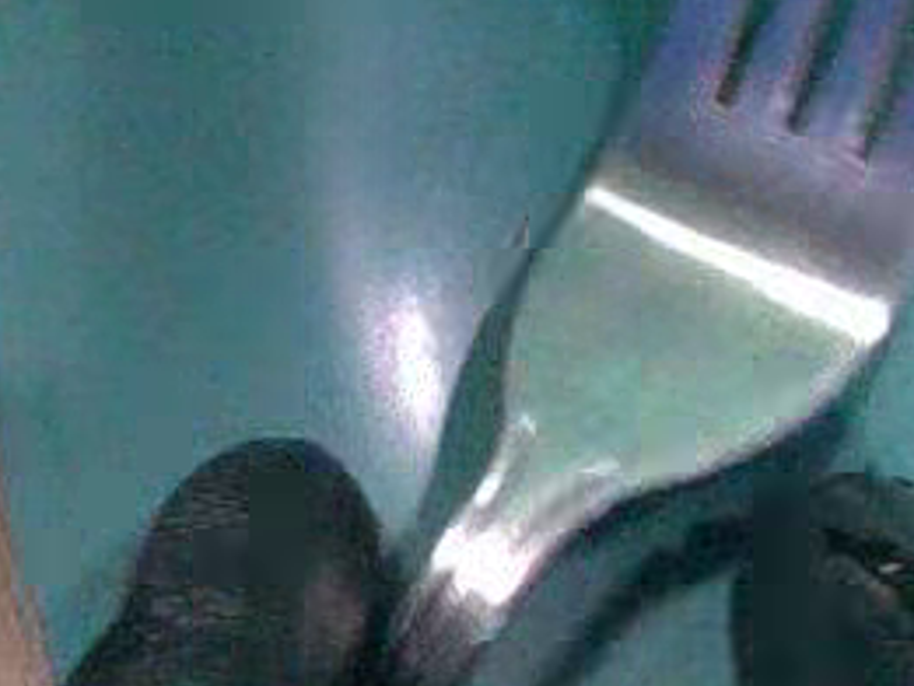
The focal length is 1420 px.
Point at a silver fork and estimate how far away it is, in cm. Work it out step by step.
Position in the image: (740, 250)
Endpoints: (592, 172), (897, 312)
Size in the image = √((897 − 592)² + (312 − 172)²) = 336 px
Real size ≈ 2.5 cm
Depth = focal length × real size ÷ size in the image = 1420 × 2.5 ÷ 336 = 10.6 cm
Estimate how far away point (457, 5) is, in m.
0.112
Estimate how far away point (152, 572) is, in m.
0.084
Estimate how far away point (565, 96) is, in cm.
11.2
